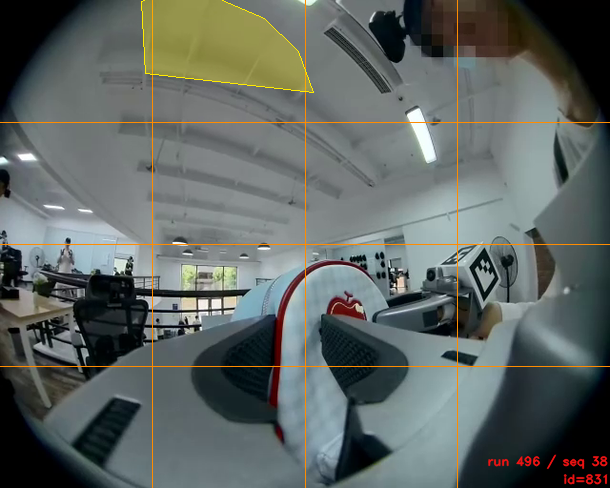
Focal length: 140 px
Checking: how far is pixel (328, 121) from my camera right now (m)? 2.02 meters
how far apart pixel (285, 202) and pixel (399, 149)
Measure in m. 3.89 meters
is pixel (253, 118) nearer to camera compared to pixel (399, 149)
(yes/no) yes
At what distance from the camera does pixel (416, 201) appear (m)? 2.95 meters
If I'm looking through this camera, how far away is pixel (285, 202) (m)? 5.15 meters
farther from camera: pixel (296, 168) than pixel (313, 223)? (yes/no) no
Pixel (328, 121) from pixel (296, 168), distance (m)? 1.53 meters
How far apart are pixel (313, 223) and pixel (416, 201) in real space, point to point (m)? 3.80 meters
